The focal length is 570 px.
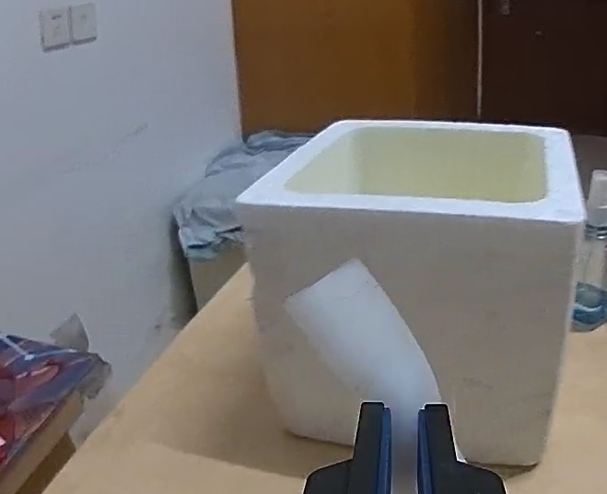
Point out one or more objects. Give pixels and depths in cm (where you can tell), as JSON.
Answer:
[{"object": "blue spray bottle", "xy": [596, 251]}, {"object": "thin white foam strip", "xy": [366, 338], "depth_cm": 12.8}, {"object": "white foam box", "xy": [412, 278], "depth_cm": 27.2}]

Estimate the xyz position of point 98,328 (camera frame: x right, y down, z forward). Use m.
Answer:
(-0.499, 0.188, 1.295)

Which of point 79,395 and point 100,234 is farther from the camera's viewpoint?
point 100,234

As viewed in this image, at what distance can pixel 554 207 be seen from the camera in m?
0.246

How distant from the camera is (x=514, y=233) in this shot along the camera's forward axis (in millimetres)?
243

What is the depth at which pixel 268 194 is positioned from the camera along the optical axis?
0.970ft

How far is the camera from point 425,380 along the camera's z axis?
126mm

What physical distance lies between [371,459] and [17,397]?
409mm

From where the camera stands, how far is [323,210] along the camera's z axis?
0.274 m

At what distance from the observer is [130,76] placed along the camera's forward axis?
4.353 ft

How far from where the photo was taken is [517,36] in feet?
12.017

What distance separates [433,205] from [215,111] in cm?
156.6

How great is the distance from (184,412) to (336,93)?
4.894ft

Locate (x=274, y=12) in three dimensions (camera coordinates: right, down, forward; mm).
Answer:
(-113, -741, 1698)

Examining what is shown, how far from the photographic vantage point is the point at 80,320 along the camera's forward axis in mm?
1235

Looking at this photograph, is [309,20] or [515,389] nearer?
[515,389]

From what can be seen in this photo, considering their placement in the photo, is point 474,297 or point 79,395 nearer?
point 474,297

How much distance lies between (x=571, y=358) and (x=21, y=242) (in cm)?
103.0
